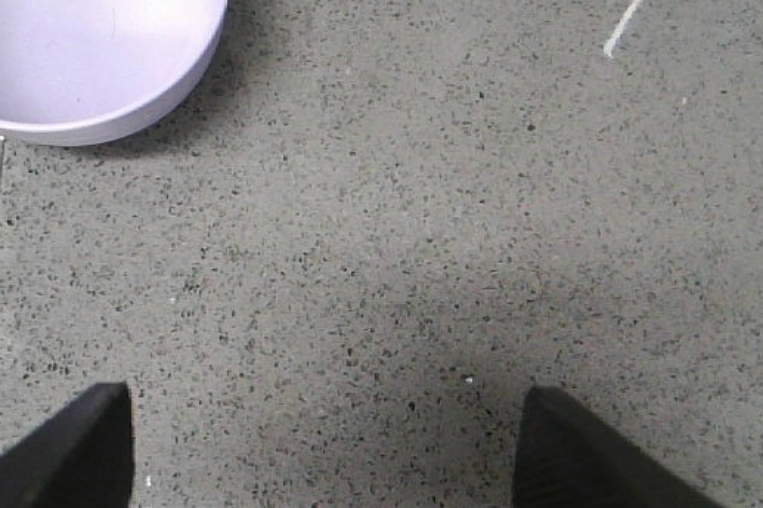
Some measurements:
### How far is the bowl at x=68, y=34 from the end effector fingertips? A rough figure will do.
The fingertips are 27 centimeters from the bowl at x=68, y=34.

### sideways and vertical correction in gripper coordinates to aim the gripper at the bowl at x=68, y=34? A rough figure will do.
In gripper coordinates, pointing the fingers straight at the bowl at x=68, y=34 calls for a shift of 12 centimeters to the left and 4 centimeters up.

